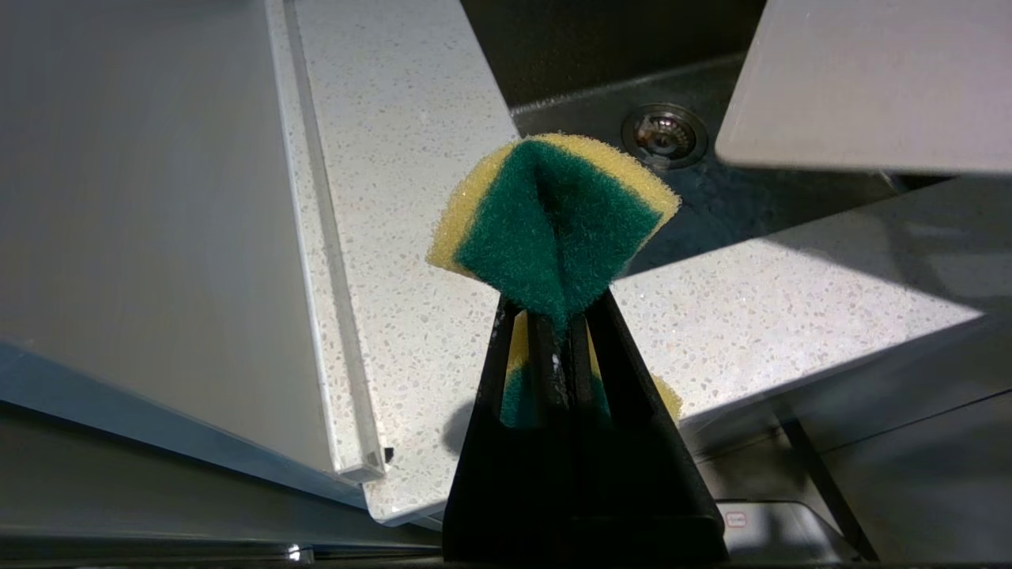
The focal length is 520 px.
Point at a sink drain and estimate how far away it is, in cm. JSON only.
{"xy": [662, 129], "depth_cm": 71.5}
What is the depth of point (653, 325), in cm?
33.2
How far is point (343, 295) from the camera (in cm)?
33.0
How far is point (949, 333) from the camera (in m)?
0.34
